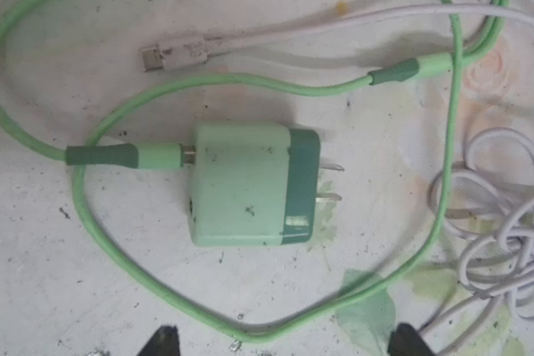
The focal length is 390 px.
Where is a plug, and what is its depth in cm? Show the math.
Location: (256, 163)
Edge pixels: (190, 184), (316, 184)
Span in the image = 316 - 190 = 126 px
True span ≈ 4.5 cm
Distance from the camera = focal length · true span / span in the image = 390 · 4.5 / 126 = 13.9 cm
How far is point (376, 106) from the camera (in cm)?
17.9
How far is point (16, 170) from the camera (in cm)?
13.2
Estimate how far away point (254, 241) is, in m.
0.139
